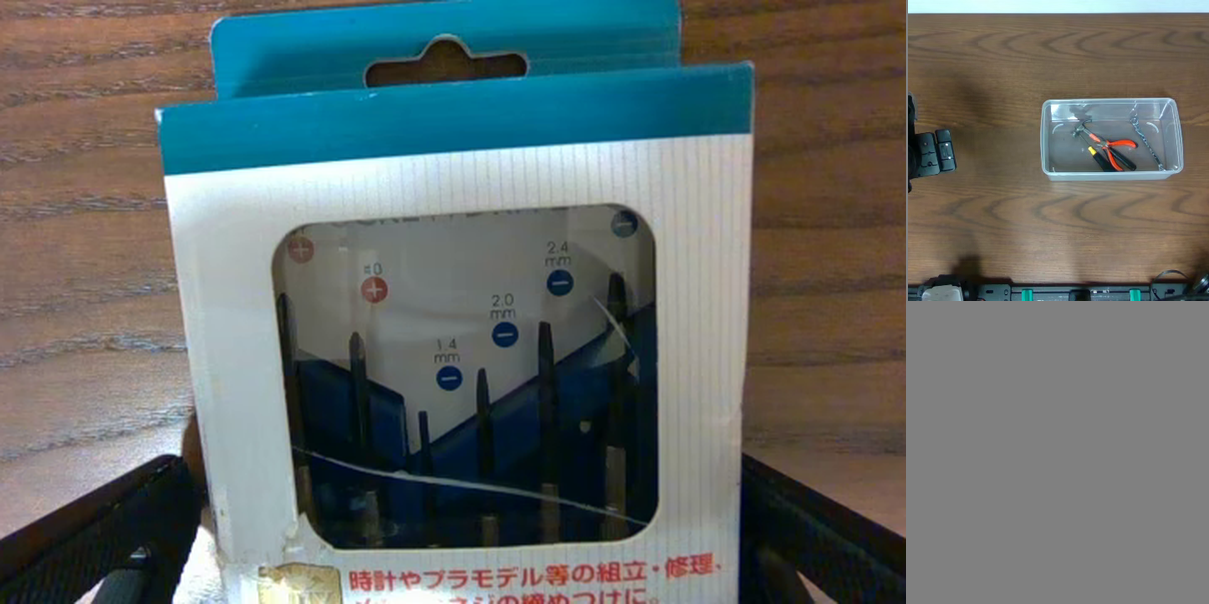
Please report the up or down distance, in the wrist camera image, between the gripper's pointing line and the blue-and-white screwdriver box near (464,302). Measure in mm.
39 mm up.
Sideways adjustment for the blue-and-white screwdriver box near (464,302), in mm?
3 mm right.
